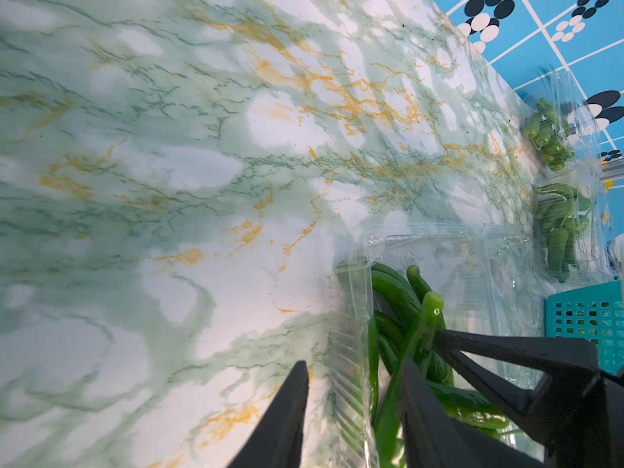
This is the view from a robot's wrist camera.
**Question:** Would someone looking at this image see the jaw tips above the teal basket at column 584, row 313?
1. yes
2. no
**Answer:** 2

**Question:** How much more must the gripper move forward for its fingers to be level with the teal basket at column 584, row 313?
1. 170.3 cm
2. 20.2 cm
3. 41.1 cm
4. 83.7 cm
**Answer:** 2

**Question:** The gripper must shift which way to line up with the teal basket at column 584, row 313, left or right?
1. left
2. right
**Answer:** 2

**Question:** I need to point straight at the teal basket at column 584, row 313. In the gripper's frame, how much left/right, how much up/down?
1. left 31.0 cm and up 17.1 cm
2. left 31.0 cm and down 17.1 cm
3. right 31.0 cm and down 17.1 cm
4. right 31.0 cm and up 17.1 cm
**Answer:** 3

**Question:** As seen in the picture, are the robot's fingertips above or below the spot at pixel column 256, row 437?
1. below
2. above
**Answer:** 2

